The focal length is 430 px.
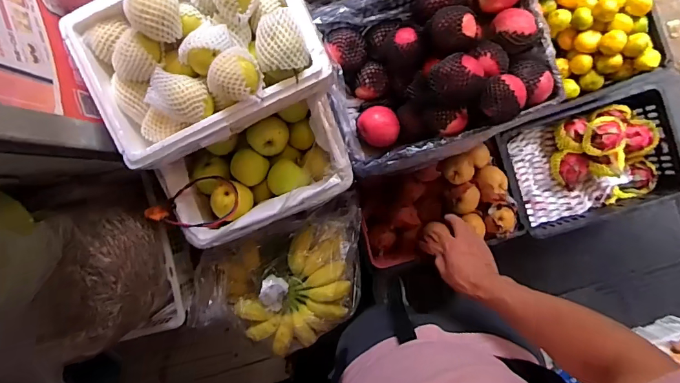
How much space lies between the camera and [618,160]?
1240mm

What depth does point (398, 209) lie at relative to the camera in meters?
1.260

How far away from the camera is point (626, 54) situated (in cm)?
120.0

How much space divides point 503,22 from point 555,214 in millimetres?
709

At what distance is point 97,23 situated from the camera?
0.734 metres

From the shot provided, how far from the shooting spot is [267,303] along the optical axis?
0.904 meters

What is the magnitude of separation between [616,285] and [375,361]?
1335 millimetres

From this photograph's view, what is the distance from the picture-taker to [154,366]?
1.512 meters

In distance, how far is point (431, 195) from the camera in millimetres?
1318

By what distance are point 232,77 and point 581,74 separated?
1083 mm

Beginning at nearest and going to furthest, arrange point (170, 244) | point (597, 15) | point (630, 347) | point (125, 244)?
point (630, 347)
point (125, 244)
point (170, 244)
point (597, 15)

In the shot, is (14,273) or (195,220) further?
(195,220)

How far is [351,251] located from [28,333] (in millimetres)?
648

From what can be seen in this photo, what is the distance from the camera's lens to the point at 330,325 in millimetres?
966

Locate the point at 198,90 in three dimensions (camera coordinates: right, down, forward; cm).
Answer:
(-23.6, -16.8, 71.0)

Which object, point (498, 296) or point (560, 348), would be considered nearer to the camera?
point (560, 348)

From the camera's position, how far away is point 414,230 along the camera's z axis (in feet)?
4.222

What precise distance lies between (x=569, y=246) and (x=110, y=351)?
1633 mm

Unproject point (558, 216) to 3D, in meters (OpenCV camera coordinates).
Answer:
(0.686, 0.078, 1.333)

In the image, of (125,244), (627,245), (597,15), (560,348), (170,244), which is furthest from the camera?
(627,245)

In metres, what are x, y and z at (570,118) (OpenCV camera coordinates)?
(0.702, -0.224, 1.297)

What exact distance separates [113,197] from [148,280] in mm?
191

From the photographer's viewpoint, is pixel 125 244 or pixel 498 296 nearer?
pixel 498 296
